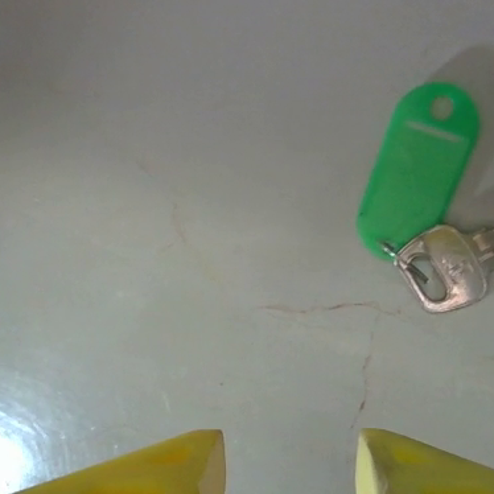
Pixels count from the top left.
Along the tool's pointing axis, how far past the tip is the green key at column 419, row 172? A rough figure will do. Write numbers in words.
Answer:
sixty-six millimetres
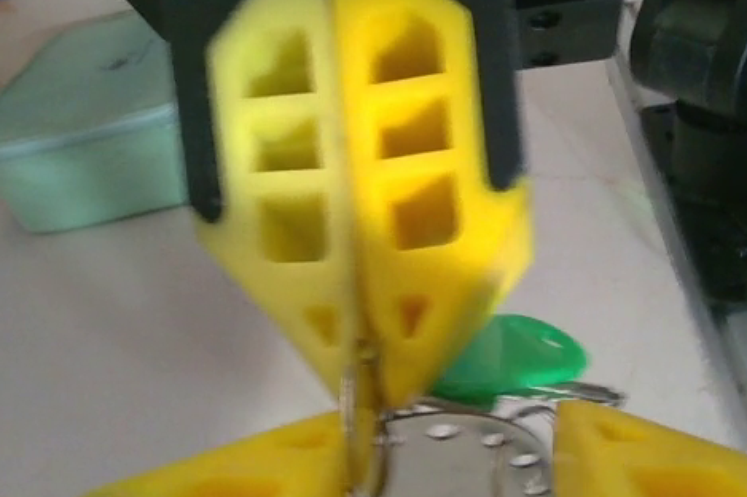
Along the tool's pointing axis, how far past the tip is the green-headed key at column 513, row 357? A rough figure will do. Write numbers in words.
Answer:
eighteen millimetres
